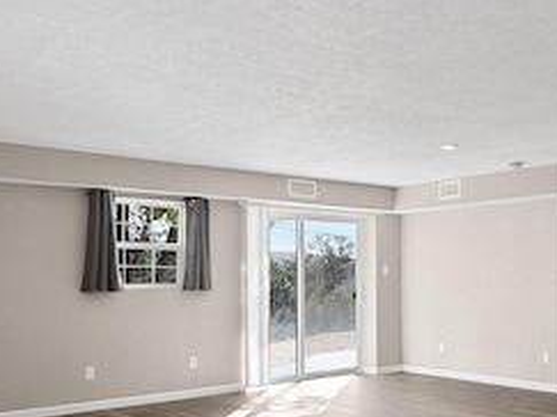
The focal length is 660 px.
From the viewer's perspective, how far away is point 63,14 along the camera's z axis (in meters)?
3.59

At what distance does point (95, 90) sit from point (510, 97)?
2.74 metres

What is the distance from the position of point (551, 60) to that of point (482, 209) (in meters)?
4.60

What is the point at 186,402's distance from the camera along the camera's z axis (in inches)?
294

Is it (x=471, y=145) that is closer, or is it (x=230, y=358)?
(x=471, y=145)

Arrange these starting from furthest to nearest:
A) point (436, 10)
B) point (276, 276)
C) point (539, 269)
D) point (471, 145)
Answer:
point (276, 276) → point (539, 269) → point (471, 145) → point (436, 10)

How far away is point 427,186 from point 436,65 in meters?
4.91

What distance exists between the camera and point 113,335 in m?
7.44

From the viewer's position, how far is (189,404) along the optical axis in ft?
24.0

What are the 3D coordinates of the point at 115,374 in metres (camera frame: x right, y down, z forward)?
(-1.60, 1.76, 7.39)

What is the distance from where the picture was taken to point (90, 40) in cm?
391

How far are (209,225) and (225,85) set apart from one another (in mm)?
3675

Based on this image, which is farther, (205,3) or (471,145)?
(471,145)

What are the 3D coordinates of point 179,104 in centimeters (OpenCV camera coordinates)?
(-63, -71, 513)

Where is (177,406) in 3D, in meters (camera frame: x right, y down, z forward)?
(-0.99, 2.09, 7.21)

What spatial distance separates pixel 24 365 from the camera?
275 inches

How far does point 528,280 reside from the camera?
726 cm

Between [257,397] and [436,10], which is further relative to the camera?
[257,397]

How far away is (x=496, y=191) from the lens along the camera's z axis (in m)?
7.55

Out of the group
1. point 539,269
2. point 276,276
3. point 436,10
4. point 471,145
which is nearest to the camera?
point 436,10

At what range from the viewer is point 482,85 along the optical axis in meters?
4.16

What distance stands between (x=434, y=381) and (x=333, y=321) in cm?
169

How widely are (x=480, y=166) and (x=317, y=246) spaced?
2.68 m
